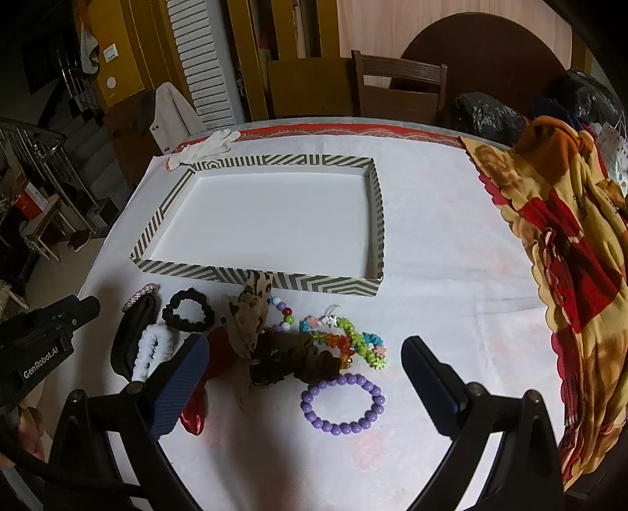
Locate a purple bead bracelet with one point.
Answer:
(342, 403)

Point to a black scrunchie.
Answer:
[188,315]

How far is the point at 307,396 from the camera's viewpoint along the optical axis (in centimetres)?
20.1

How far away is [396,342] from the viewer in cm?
22.3

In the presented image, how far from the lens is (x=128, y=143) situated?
2.627 feet

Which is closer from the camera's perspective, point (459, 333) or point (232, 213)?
point (459, 333)

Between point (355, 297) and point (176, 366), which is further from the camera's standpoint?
point (355, 297)

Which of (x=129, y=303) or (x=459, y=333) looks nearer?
(x=459, y=333)

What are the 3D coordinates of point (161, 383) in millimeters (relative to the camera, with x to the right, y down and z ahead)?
(-50, 40, 67)

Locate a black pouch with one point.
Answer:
(132, 334)

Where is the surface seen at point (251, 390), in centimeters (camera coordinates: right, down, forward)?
(-5.1, 11.8, 20.8)

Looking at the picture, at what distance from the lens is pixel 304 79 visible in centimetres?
75.2

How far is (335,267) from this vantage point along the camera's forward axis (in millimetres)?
278

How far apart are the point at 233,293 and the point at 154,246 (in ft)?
0.565

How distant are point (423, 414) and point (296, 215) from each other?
28.9 cm

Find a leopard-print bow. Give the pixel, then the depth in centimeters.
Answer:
(251, 318), 17.2 centimeters

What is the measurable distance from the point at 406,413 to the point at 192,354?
0.199m

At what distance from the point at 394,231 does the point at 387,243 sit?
0.024 metres

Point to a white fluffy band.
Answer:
(151, 348)

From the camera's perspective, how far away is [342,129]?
0.489m

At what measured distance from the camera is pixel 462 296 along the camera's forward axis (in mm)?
241

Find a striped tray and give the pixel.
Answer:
[243, 273]

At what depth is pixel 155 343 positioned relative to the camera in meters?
0.204
